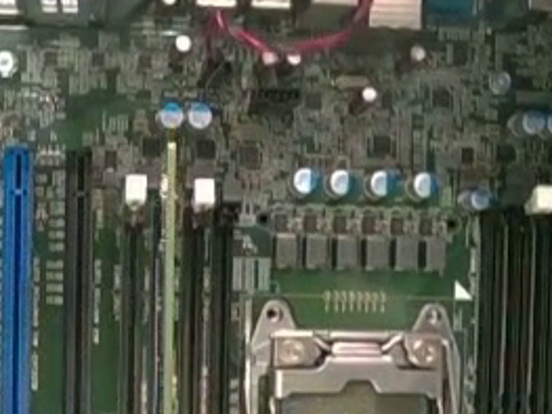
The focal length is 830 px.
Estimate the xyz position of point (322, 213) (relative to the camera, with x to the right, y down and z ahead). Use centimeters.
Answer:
(1.5, 0.3, 29.4)

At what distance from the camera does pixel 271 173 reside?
0.292 meters

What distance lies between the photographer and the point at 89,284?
0.271m

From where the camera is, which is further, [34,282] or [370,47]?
[370,47]

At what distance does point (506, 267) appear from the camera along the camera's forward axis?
0.306 meters

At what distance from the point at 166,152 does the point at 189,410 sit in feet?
0.286

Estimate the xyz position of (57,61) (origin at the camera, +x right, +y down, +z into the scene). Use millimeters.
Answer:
(-74, -49, 280)

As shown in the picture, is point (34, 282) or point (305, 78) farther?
point (305, 78)

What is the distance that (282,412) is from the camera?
281 millimetres

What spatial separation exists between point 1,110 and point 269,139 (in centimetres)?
9.2

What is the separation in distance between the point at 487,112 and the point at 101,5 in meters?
0.139

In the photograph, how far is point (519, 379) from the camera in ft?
0.984

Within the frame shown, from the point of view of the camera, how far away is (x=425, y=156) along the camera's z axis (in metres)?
0.305

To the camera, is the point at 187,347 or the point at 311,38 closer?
the point at 187,347

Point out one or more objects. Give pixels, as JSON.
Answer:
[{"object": "ram", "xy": [168, 375]}]

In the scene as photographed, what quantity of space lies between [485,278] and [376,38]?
9.0cm

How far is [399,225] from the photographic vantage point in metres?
0.300

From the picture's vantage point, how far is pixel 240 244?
287 mm
